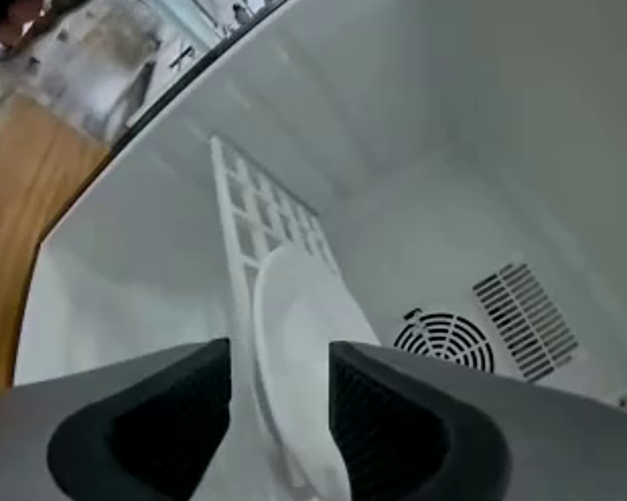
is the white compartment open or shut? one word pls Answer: Open
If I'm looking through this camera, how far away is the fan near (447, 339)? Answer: 25.5cm
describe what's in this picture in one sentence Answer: A two-fingered gripper with black pads reaches into a white compartment holding a white plate-like object against a white grid rack, with two slotted vents on the compartment's inner surface.
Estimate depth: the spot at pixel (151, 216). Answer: 24.2cm
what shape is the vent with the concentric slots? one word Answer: Round
